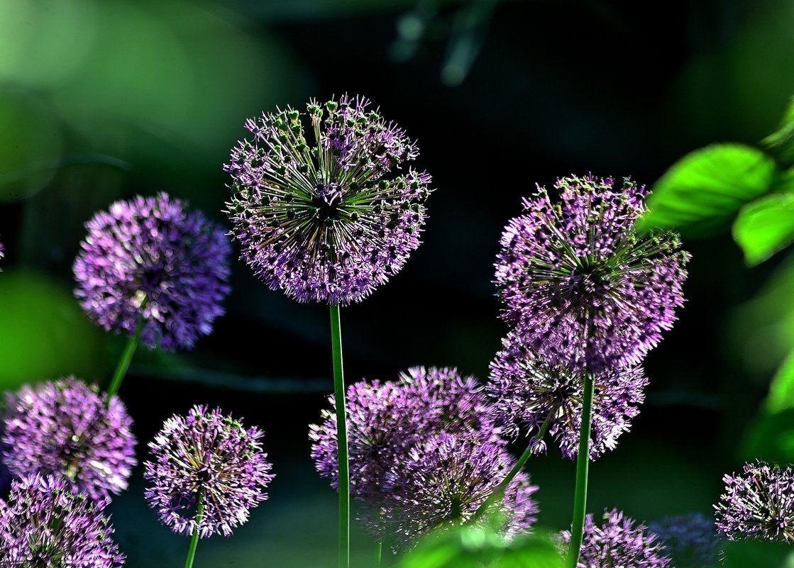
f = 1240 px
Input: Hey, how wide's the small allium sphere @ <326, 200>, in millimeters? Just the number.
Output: 104
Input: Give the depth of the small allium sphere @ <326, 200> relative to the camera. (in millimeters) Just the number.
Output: 641
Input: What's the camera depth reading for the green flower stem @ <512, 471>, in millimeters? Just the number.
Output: 587
